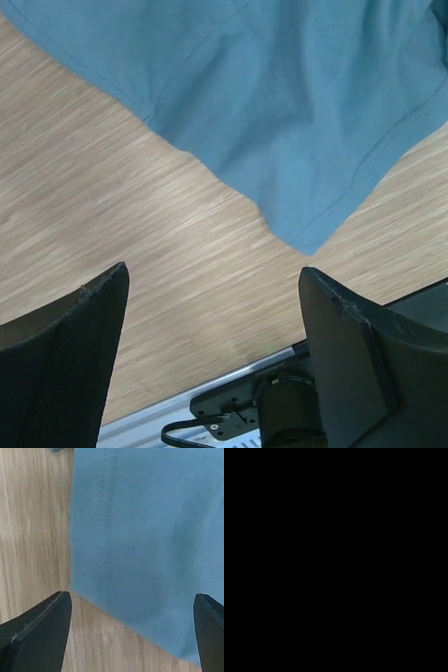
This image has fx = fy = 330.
depth of pixel (71, 624)
I need it in cm. Just the number.
19.4
From the camera, how far is the shirt seen at (143, 523)? I need it in cm. Just the number.
18.9
Which object lies further away from the lens, pixel (61, 480) or pixel (13, 621)?
pixel (61, 480)
